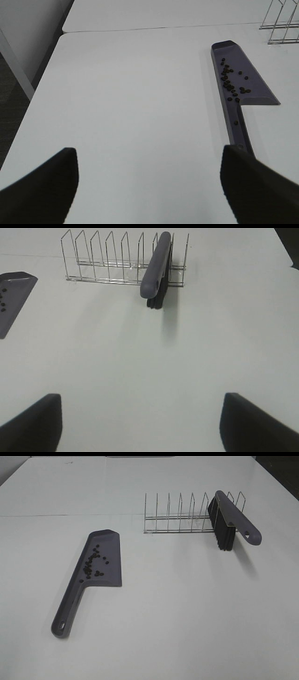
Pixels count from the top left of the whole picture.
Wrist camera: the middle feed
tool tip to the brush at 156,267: 398 millimetres
